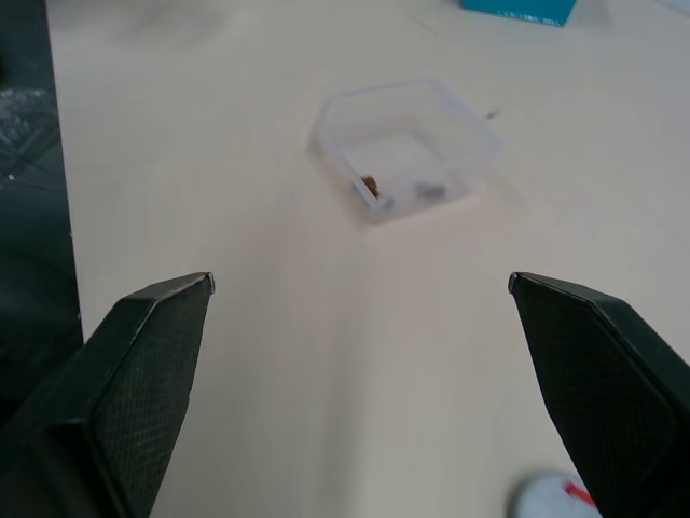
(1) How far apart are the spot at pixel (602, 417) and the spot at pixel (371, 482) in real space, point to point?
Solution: Roughly 14.4 centimeters.
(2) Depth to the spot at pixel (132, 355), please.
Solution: Roughly 6.2 centimeters.
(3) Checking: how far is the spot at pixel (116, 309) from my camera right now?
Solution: Roughly 7.2 centimeters.
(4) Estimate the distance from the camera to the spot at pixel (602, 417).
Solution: Roughly 6.7 centimeters.
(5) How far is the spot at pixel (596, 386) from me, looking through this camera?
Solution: Roughly 6.9 centimeters.
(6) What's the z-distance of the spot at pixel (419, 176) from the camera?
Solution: Roughly 31.8 centimeters.
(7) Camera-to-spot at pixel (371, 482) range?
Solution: Roughly 18.8 centimeters.
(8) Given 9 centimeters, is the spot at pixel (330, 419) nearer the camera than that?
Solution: Nope.
